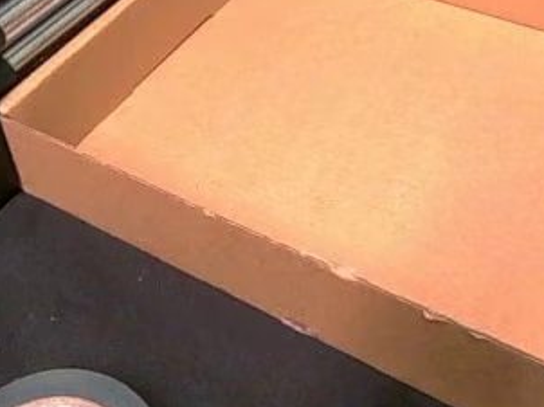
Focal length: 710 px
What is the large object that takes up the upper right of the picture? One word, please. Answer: Box
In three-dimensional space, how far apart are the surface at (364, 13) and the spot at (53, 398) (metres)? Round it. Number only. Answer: 0.24
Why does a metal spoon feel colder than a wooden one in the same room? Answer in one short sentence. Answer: Metal conducts heat away from your hand faster than wood does.
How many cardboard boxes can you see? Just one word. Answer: One
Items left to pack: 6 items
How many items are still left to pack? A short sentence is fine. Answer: There are 6 items left to pack.
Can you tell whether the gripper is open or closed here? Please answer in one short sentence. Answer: No, the gripper's fingers can't be clearly seen, so I can't tell.
